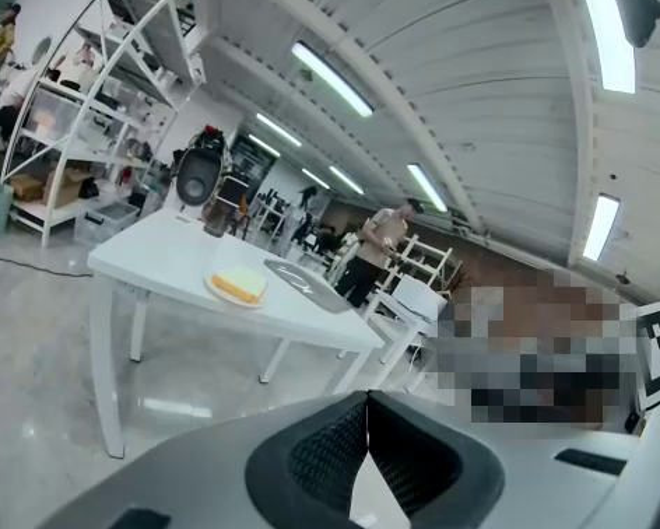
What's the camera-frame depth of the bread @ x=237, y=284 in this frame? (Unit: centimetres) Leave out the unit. 46.2
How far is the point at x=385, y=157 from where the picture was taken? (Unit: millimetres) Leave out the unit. 4128
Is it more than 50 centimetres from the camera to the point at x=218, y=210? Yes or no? yes
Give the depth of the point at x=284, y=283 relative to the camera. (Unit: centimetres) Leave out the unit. 74.7
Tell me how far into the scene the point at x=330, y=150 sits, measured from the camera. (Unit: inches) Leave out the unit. 213.5
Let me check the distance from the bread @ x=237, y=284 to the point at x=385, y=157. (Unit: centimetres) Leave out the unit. 452.3
